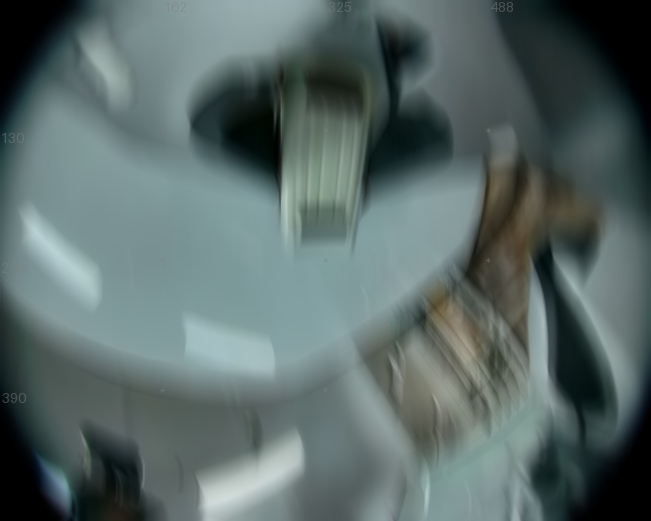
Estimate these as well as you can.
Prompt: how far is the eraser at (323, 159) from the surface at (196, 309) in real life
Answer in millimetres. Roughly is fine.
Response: approx. 199 mm

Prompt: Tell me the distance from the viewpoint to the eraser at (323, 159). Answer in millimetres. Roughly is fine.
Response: approx. 76 mm

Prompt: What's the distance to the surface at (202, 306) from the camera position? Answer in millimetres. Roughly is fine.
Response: approx. 145 mm

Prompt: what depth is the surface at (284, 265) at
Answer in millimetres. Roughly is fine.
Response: approx. 153 mm

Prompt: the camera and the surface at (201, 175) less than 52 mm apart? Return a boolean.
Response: false

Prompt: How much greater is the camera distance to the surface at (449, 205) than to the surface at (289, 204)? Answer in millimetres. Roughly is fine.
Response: approx. 104 mm

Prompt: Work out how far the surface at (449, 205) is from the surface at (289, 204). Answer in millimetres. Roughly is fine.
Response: approx. 245 mm

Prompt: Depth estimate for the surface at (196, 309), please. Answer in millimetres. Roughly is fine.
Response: approx. 144 mm

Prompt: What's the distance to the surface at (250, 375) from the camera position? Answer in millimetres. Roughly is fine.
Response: approx. 337 mm

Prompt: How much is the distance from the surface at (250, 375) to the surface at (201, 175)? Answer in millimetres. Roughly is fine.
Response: approx. 465 mm

